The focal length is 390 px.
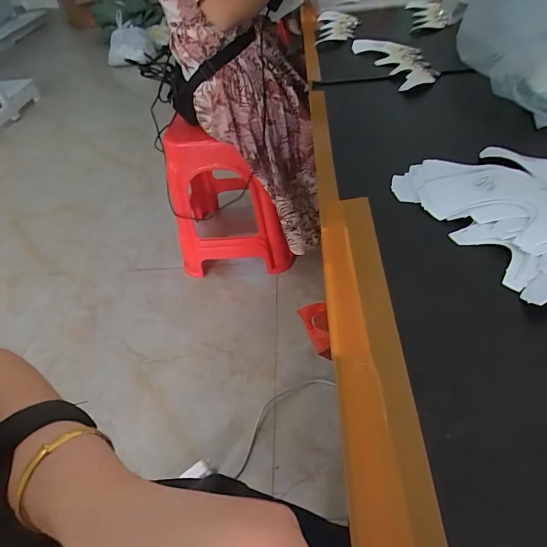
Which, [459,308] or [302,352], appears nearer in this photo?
[459,308]

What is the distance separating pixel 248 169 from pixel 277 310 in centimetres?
44.6

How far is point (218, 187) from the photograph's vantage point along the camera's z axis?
148.2 cm

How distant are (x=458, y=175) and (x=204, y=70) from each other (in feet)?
2.58

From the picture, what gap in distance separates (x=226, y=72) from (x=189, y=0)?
16.7 cm

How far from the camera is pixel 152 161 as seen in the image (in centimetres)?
186.7

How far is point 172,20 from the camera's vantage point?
34.75 inches

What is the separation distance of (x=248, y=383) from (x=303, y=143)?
26.80 inches

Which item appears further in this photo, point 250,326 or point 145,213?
point 145,213

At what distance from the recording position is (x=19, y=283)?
1.45 metres

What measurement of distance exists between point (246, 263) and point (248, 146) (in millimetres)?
437

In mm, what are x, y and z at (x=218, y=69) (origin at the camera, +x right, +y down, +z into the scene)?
(-134, -493, 936)

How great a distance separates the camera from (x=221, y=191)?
149.2 cm

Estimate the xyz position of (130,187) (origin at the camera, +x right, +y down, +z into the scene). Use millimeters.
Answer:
(-610, -365, 1650)

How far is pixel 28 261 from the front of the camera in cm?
149.0

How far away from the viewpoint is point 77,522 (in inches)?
6.49

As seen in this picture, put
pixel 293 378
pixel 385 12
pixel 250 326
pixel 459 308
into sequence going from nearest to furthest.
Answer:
pixel 459 308 → pixel 385 12 → pixel 293 378 → pixel 250 326

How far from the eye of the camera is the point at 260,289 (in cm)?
128.4

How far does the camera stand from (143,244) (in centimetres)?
140.6

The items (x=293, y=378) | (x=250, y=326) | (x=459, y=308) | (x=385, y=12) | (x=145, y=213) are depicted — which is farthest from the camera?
(x=145, y=213)

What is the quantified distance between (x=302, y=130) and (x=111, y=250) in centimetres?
79.9

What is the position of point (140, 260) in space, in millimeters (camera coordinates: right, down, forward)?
(-473, -47, 1371)

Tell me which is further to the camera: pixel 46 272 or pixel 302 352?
pixel 46 272
